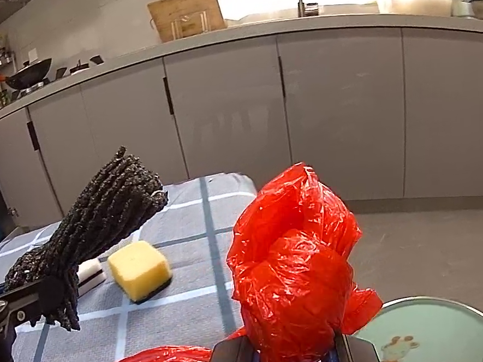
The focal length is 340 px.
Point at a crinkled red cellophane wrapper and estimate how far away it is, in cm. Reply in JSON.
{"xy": [296, 235], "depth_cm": 9.9}
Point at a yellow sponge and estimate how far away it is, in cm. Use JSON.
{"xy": [141, 269], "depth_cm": 31.8}
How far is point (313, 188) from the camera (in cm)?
10.7
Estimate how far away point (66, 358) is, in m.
0.255
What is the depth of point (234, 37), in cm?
100.7
